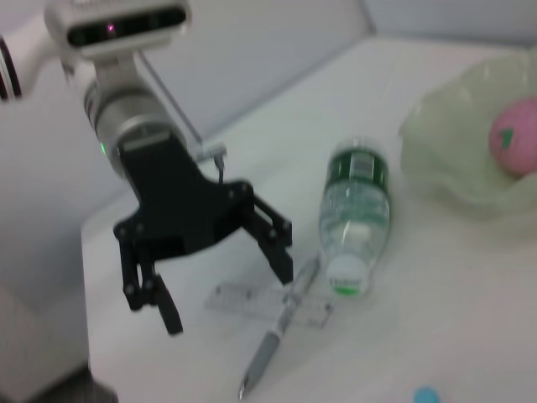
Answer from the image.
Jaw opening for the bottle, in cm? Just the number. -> 5.9
